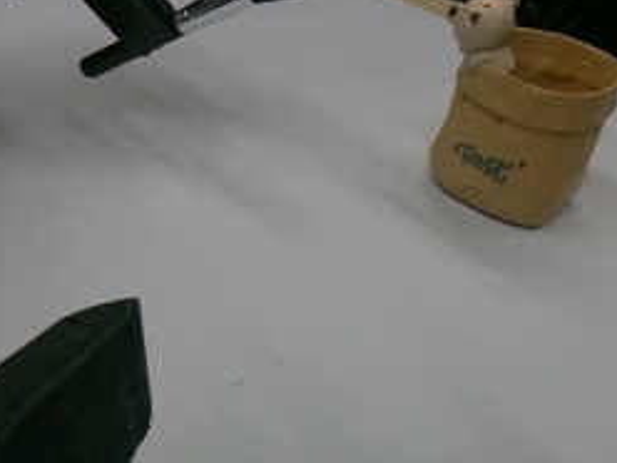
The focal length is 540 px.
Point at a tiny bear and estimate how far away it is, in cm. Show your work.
Pixel: (478, 18)
Edge pixels: (455, 35), (512, 29)
Apparent size = √((512 − 455)² + (35 − 29)²) = 57 px
Real size ≈ 2.5 cm
Depth = focal length × real size ÷ apparent size = 540 × 2.5 ÷ 57 = 23.7 cm
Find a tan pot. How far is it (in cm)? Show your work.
Pixel: (513, 148)
Edge pixels: (484, 210), (562, 35)
Apparent size = √((562 − 484)² + (210 − 35)²) = 192 px
Real size ≈ 10.0 cm
Depth = focal length × real size ÷ apparent size = 540 × 10.0 ÷ 192 = 28.1 cm
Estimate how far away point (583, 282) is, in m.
0.263
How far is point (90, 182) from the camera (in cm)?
29.7
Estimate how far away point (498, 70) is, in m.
0.247
